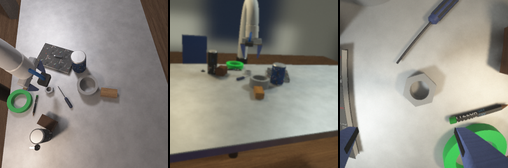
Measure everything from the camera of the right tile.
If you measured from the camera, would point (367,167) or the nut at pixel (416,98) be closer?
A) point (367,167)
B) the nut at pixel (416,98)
B
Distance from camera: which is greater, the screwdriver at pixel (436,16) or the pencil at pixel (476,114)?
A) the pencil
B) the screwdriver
A
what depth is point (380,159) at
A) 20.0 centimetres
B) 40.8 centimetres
A
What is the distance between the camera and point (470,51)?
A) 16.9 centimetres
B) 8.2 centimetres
A
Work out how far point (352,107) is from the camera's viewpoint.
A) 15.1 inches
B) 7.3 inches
B
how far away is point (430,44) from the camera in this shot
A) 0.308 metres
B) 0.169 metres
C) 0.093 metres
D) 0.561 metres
B
